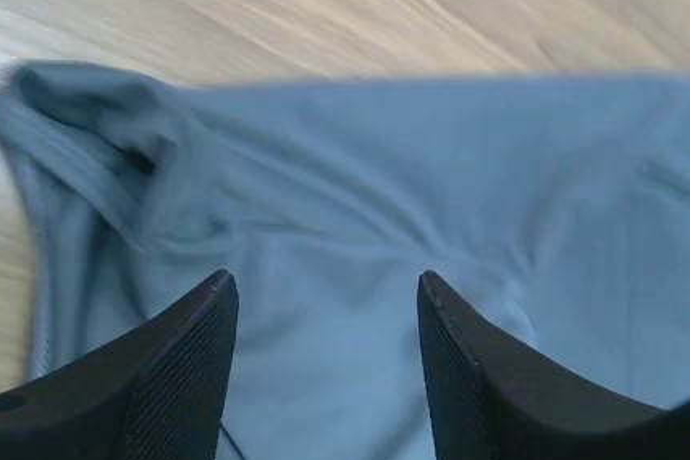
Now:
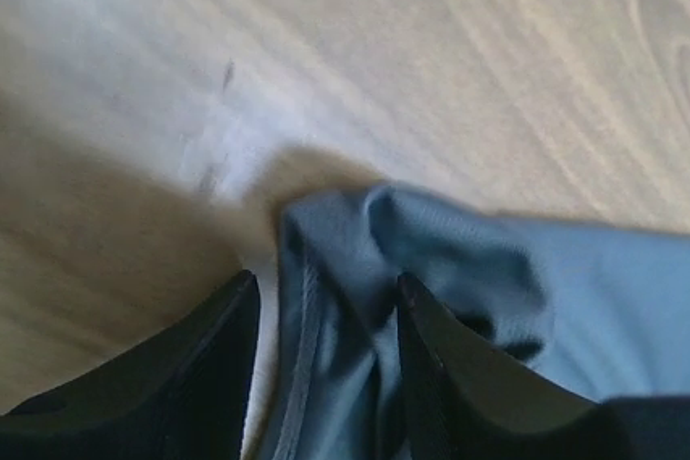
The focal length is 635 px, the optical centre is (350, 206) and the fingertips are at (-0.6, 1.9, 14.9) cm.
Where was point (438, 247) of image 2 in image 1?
[91, 100]
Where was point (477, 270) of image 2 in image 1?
[131, 110]
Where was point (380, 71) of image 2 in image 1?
out of view
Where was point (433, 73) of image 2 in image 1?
out of view
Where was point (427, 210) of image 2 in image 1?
[65, 74]
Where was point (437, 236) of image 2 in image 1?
[83, 92]
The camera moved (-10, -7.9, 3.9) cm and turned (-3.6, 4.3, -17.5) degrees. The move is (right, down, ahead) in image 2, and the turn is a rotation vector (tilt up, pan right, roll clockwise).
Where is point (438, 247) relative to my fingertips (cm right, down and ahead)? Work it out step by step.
Match in image 1: (91, 100)
Lens distortion: small
Corrected for the turn = (91, 100) rotated by (3.6, -4.3, 17.5) degrees = (82, -30)
Disparity in x = 82 - 438 = -356 px
Pixels from centre = 82 - 350 = -268 px
Depth = (focal length * move right - pixels from centre * move ahead) / disparity = (635 * (-10) - (-268) * 3.9) / (-356) = (-6350 - (-1045.2)) / (-356) = -5304.8 / (-356) = 14.9 cm
Right of the camera = (x - centre x) * depth / focal length = (438 - 350) * 14.9 / 635 = 2.1 cm
Down from the camera = (y - centre y) * depth / focal length = (247 - 206) * 14.9 / 635 = 1.0 cm
From the fingertips = (right, down, depth) - fingertips = (2.1, 1.0, 14.9) - (-0.6, 1.9, 14.9) = (2.7, -0.9, 0.0) cm
If I closed now, would that point be between the fingertips? maybe
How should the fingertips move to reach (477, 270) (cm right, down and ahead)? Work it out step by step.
Match in image 1: (131, 110)
Lens distortion: small
Corrected for the turn = (131, 110) rotated by (3.6, -4.3, 17.5) degrees = (121, -6)
Disparity in x = 121 - 477 = -356 px
Pixels from centre = 121 - 350 = -229 px
Depth = (focal length * move right - pixels from centre * move ahead) / disparity = (635 * (-10) - (-229) * 3.9) / (-356) = (-6350 - (-893.1)) / (-356) = -5456.9 / (-356) = 15.3 cm
Right of the camera = (x - centre x) * depth / focal length = (477 - 350) * 15.3 / 635 = 3.1 cm
Down from the camera = (y - centre y) * depth / focal length = (270 - 206) * 15.3 / 635 = 1.5 cm
From the fingertips = (right, down, depth) - fingertips = (3.1, 1.5, 15.3) - (-0.6, 1.9, 14.9) = (3.7, -0.4, 0.4) cm
If I closed now, would that point be between the fingertips? maybe
